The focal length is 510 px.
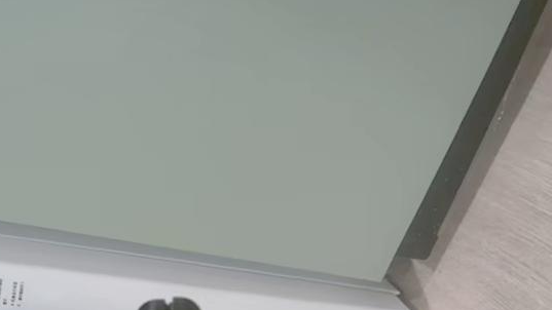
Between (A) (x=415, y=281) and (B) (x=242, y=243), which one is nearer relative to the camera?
(B) (x=242, y=243)

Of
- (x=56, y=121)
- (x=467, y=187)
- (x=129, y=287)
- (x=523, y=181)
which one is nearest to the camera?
(x=56, y=121)

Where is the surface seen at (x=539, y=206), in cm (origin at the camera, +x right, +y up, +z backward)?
(27.4, -5.9, -59.4)

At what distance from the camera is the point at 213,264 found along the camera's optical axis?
546mm

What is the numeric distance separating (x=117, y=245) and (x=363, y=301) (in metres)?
0.310

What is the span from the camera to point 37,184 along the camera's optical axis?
1.459 feet

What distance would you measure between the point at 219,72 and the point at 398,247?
308 millimetres

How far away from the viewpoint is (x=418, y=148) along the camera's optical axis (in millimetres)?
588

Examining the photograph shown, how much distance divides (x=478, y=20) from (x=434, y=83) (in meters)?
0.067

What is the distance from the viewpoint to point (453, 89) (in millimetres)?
582

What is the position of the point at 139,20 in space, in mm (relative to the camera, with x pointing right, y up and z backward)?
(-115, 113, -446)

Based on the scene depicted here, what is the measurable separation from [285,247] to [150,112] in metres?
0.211

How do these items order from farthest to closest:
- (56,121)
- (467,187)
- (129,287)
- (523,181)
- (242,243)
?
(467,187), (523,181), (242,243), (129,287), (56,121)

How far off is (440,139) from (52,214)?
16.16 inches

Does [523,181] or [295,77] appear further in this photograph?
[523,181]

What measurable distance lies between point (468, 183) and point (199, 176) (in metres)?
0.360

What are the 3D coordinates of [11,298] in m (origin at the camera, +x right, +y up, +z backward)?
(-0.258, -0.136, -0.447)

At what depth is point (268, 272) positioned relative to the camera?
577 mm

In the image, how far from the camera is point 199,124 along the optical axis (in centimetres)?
49.0

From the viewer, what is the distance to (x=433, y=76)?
0.568m

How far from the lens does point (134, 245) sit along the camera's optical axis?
513 millimetres

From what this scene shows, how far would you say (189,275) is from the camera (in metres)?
0.525
